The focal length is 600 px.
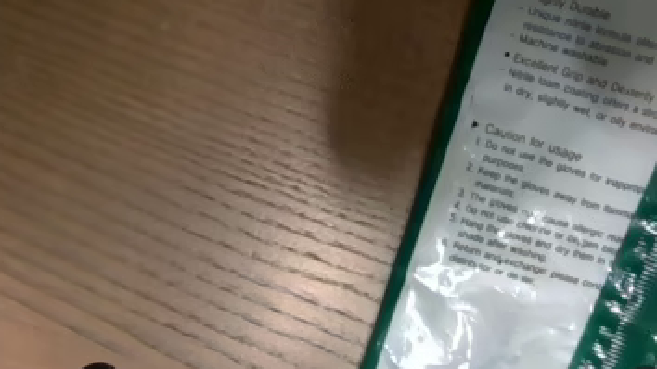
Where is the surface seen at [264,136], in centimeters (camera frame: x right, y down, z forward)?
(-1.8, -1.4, 17.3)

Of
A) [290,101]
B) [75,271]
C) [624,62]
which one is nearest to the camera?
[624,62]

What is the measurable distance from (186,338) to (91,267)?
3.7 cm

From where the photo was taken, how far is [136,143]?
18.1cm

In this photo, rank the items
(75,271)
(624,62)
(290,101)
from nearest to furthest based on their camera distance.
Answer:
(624,62), (290,101), (75,271)

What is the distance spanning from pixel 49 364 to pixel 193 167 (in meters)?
0.087

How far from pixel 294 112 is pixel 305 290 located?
0.053 metres

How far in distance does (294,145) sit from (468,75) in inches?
2.05

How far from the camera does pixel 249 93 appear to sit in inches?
6.75

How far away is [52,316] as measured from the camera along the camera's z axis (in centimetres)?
19.9

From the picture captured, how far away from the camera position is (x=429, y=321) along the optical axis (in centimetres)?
17.0

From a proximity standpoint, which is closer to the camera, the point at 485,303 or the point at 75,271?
the point at 485,303

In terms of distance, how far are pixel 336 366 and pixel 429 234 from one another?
52mm

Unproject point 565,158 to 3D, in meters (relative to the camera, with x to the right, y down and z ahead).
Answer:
(0.061, -0.007, 0.151)

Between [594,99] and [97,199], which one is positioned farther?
[97,199]

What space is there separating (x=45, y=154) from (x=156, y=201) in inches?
1.47

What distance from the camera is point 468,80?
15.8cm

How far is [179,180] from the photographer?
181 millimetres

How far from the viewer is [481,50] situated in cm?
15.6

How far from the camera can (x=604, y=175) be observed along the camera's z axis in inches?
5.88

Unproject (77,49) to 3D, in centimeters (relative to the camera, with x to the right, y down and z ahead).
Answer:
(-7.2, -3.9, 17.8)

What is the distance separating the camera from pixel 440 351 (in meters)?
0.170

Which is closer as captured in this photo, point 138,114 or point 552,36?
point 552,36
